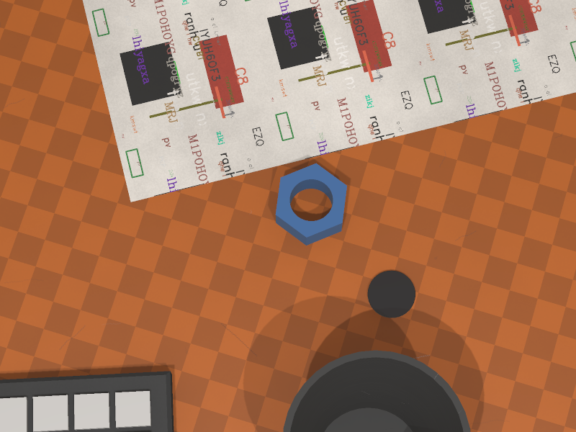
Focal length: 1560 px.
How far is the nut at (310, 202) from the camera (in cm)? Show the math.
True span: about 3.9 cm
Edges: (305, 244), (315, 163)
Span in the image = sqrt((315 - 305)^2 + (244 - 163)^2) = 82 px
Distance from the camera = focal length * true span / span in the image = 1560 * 3.9 / 82 = 74.2 cm
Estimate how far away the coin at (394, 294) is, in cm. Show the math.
True span: about 2.2 cm
Edges: (368, 294), (415, 294)
Span in the image = 415 - 368 = 47 px
Distance from the camera = focal length * true span / span in the image = 1560 * 2.2 / 47 = 73.0 cm
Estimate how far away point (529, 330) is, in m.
0.745
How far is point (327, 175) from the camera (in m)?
0.747
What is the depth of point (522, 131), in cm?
77.0
